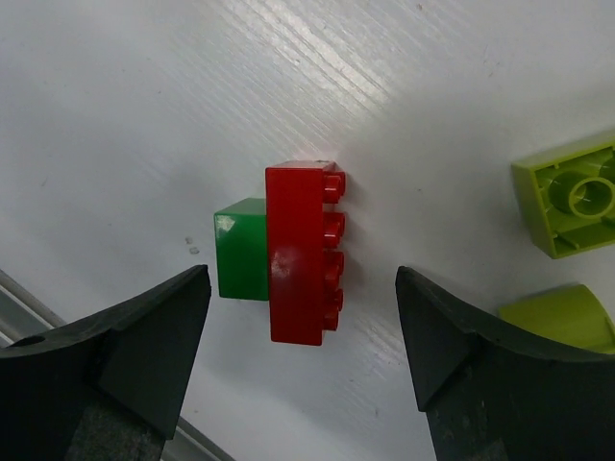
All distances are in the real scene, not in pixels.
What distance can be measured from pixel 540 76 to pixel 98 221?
192 millimetres

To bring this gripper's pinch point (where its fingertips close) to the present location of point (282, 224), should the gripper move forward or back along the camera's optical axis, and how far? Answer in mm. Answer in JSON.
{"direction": "back", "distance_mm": 24}

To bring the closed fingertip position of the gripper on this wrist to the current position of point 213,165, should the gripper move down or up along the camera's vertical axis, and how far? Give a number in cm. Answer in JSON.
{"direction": "up", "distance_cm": 4.5}

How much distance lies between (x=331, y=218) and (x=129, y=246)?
0.10 metres

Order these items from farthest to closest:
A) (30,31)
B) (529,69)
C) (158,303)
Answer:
(30,31) → (529,69) → (158,303)

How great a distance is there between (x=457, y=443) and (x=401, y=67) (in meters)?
0.12

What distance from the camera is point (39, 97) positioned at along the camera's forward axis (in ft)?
0.54

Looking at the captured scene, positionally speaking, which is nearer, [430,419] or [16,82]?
[430,419]

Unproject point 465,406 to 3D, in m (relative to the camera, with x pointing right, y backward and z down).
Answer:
(0.032, -0.079, 0.038)

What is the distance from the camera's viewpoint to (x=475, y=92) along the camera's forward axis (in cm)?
13.4

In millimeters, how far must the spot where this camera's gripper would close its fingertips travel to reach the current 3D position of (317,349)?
42

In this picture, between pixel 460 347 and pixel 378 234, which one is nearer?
pixel 460 347

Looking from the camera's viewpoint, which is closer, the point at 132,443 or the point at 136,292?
the point at 132,443

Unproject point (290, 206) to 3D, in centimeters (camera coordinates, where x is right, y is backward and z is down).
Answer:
(-0.8, -12.4, -0.7)

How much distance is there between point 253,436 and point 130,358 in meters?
0.13

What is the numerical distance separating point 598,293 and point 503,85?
0.09m

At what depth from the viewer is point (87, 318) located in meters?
0.09

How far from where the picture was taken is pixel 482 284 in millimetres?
150

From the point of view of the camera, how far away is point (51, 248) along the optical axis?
0.604 ft

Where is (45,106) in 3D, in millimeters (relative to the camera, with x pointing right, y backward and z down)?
(-121, -166, -54)

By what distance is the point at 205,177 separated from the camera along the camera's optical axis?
160mm

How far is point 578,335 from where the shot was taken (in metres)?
0.13

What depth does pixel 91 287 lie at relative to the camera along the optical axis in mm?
185

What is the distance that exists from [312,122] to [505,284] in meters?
0.10

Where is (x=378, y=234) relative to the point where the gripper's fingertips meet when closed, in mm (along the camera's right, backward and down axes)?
(31, -3, -16)

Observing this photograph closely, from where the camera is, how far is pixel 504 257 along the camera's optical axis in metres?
0.14

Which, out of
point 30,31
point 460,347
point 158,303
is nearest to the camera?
point 460,347
